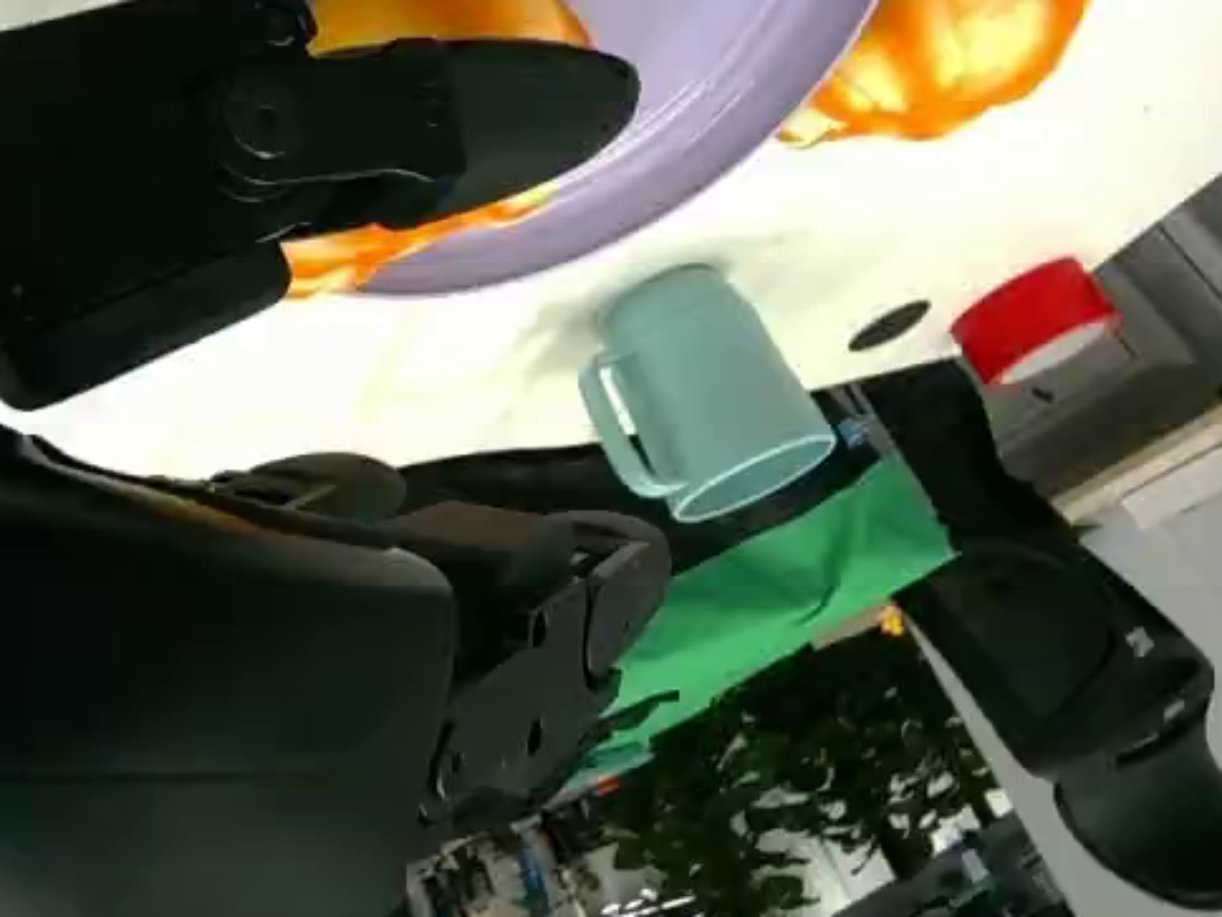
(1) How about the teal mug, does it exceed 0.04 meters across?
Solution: Yes
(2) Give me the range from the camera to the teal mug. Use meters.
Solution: 0.414 meters
